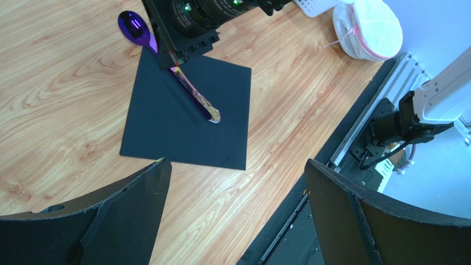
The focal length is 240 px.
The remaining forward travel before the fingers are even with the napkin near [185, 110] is twenty-one centimetres.
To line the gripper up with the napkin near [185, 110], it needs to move nine centimetres to the left.
